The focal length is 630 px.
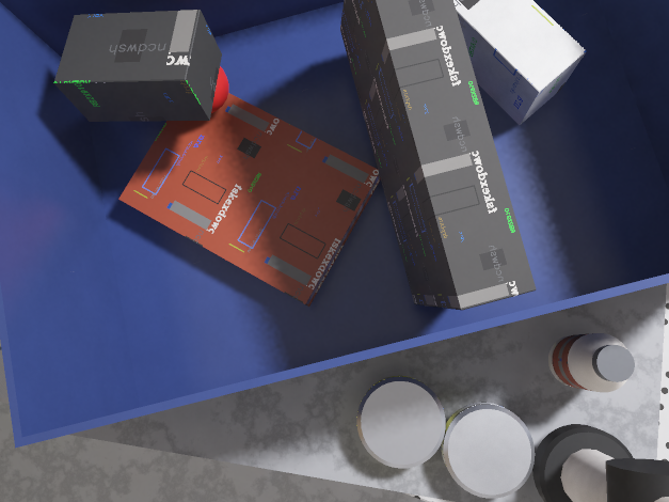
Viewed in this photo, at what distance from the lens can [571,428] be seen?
599 millimetres

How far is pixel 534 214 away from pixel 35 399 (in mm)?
494

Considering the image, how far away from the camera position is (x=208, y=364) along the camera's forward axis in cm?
66.2

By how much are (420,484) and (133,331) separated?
0.336m

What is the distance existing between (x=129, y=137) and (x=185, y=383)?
11.13 inches

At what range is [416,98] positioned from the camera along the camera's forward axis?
0.454 meters

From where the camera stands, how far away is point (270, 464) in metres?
0.645

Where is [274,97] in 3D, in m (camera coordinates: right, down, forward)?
(-0.067, -0.172, 0.703)

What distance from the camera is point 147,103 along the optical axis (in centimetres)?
56.8

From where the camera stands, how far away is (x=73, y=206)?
2.037 ft

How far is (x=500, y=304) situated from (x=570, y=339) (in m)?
0.077

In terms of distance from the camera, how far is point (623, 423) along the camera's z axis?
0.623 metres

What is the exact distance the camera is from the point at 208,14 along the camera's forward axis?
67.3 cm

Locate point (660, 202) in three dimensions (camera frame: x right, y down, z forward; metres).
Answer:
(0.337, -0.050, 0.650)

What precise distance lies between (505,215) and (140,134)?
1.450ft

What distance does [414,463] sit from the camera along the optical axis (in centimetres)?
60.0

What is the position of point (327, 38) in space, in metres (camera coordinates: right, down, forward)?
(-0.009, -0.241, 0.708)
